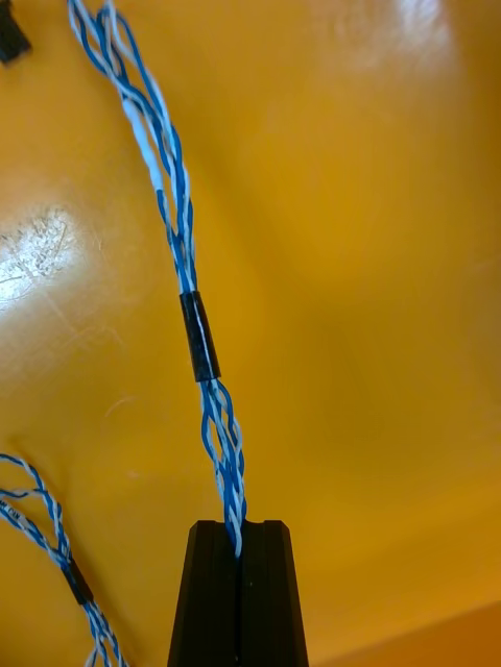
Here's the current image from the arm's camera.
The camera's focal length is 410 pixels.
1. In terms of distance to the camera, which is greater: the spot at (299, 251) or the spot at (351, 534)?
spot at (351, 534)
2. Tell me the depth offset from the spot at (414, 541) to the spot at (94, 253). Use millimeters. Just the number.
-35
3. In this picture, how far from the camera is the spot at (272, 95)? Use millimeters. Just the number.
101
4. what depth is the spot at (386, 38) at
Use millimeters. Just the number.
96
